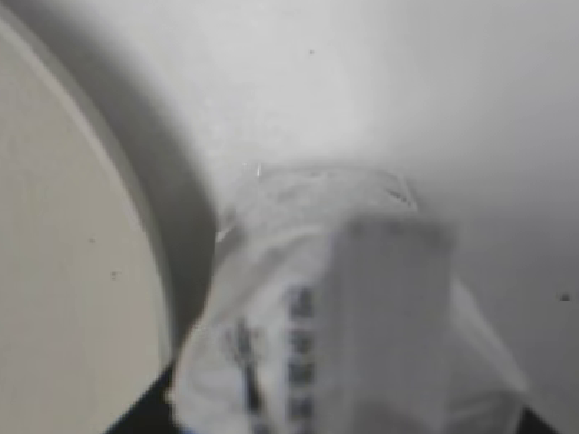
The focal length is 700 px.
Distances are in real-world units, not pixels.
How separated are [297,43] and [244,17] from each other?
14 millimetres

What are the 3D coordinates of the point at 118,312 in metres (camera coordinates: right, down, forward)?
(-0.043, 0.024, 0.179)

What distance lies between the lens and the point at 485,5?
166 mm

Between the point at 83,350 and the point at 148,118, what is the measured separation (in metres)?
0.06

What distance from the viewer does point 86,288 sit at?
17.9 cm

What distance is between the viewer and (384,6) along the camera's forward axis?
16.7 centimetres

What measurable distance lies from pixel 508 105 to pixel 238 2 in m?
0.07

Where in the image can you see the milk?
(328, 397)

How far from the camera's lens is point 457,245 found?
176 mm

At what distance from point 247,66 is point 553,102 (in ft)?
0.25

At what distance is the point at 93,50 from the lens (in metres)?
0.18

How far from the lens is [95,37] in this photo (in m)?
0.18

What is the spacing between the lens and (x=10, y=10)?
174 mm

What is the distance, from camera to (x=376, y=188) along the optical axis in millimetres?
171

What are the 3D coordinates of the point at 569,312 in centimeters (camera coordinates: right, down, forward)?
(7.2, 2.5, 17.7)
